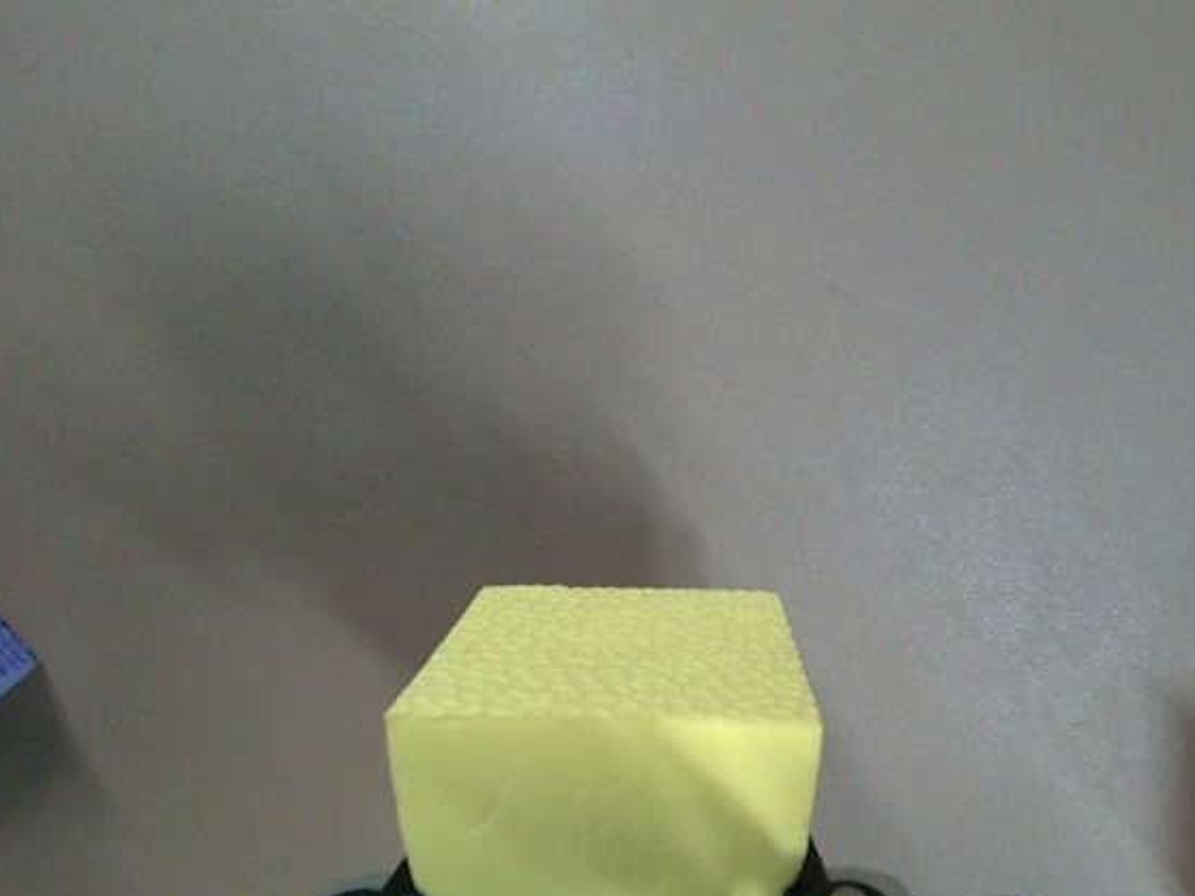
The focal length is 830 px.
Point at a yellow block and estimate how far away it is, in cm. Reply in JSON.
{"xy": [608, 749], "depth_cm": 11.1}
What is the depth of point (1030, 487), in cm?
21.8
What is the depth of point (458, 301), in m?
0.216
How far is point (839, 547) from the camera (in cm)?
22.2
